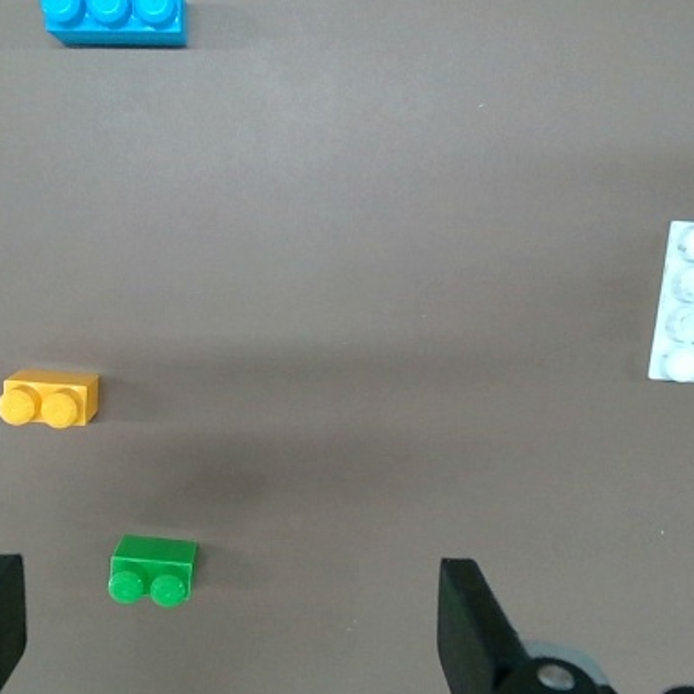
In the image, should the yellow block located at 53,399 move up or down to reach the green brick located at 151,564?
down

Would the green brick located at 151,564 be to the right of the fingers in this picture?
No.

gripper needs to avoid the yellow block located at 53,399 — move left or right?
right

